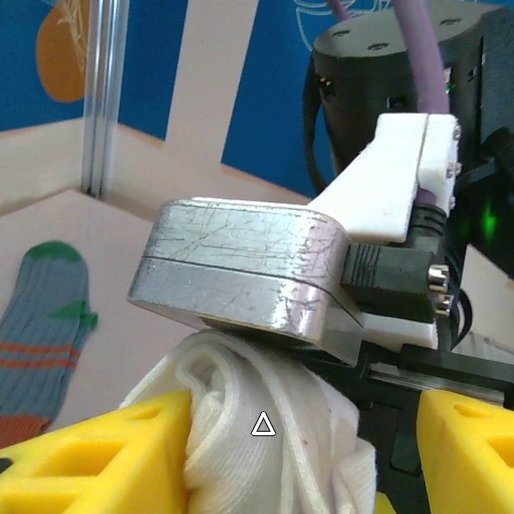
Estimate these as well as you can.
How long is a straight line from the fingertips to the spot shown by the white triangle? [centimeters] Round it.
2
